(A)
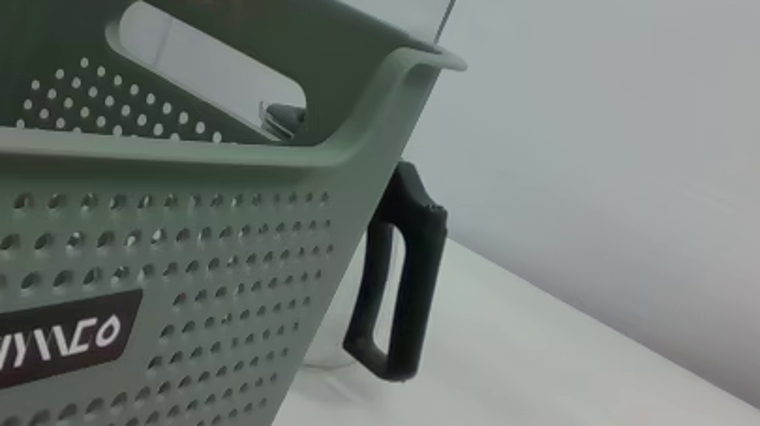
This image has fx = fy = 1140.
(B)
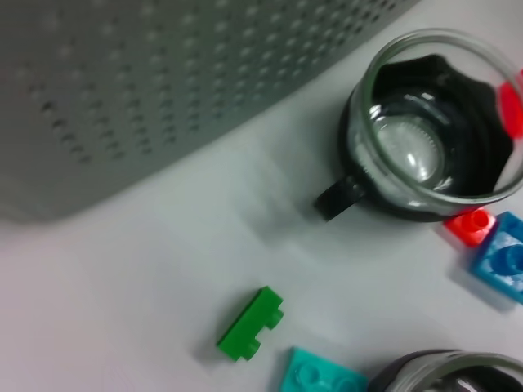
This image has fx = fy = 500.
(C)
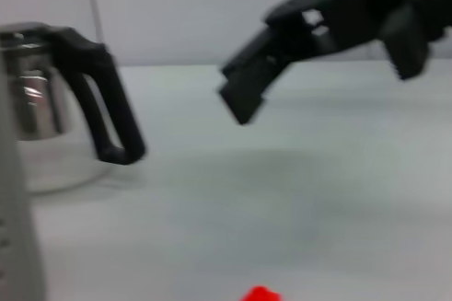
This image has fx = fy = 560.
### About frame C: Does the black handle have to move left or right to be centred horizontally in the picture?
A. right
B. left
A

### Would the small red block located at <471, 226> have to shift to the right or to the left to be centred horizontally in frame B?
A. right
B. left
B

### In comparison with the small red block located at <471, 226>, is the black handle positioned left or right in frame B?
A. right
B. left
B

